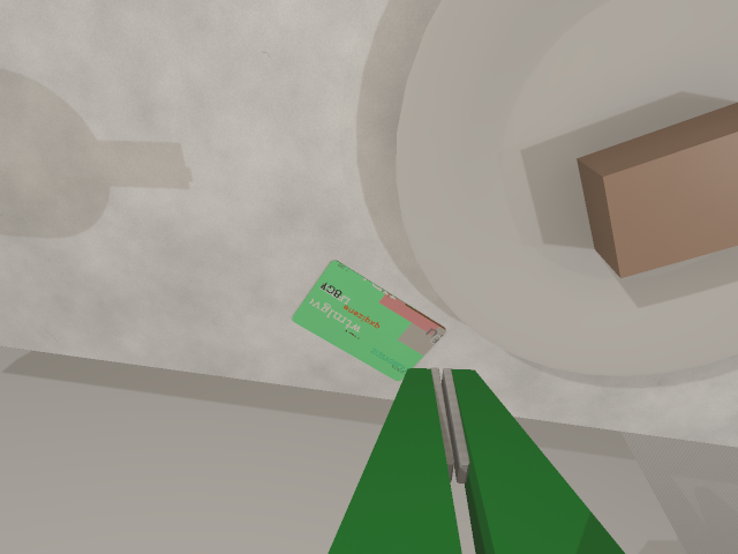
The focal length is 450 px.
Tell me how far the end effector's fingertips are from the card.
Around 0.167 m to the card.
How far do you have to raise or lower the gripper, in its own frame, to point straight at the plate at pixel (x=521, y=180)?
0.011 m up in the tool frame.
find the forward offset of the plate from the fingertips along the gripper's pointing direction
Around 0.138 m forward.
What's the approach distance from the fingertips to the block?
Approx. 0.101 m.
